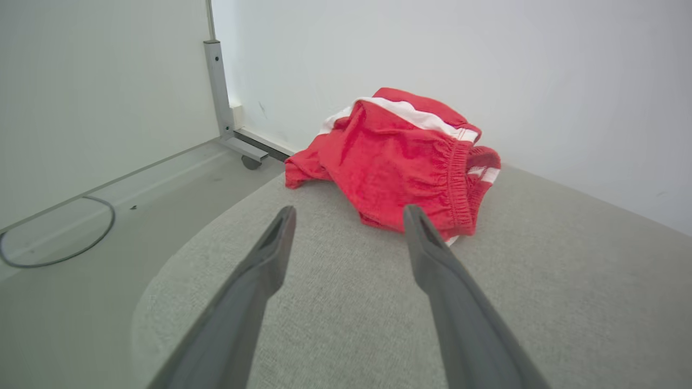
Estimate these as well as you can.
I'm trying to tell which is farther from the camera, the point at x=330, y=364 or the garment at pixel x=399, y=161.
garment at pixel x=399, y=161

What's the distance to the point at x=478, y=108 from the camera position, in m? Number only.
0.589

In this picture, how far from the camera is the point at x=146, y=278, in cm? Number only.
59.5

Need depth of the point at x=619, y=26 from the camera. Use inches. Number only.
16.4

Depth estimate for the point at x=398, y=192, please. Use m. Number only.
0.257

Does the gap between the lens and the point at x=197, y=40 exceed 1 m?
No

